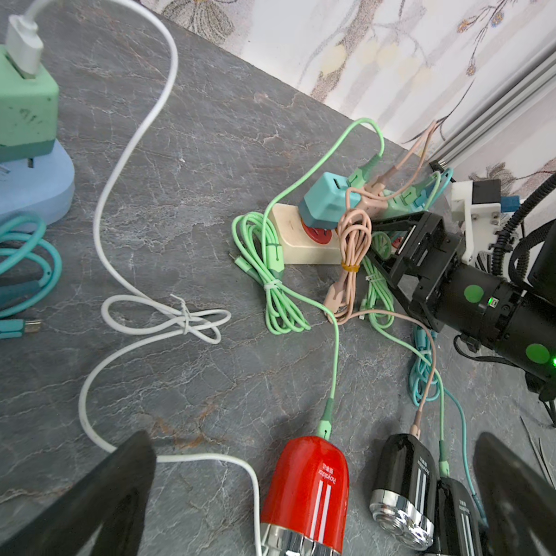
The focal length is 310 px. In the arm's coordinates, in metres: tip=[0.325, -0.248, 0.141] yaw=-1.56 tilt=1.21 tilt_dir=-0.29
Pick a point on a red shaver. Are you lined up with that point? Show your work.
Red shaver: at (309, 486)
Where the gripper would land, going straight down: (177, 483)
Error right in the image ≈ 0.068 m
Error up in the image ≈ -0.001 m
Image right, in the arm's axes = (cos(yaw), sin(yaw)) = (cos(-1.56), sin(-1.56)) = (0.011, -1.000)
Image up, in the arm's axes = (-sin(yaw), cos(yaw)) = (1.000, 0.011)
Move = error right · image right + error up · image up = 0.068 · (0.011, -1.000) + (-0.001) · (1.000, 0.011) = (0.000, -0.068) m
Target = tip + move = (0.325, -0.248) + (0.000, -0.068) = (0.325, -0.316) m
Distance to move = √(0.000² + (-0.068)²) = 0.068 m
Lined up (within 0.02 m)? 0.068 ≥ 0.02, so no
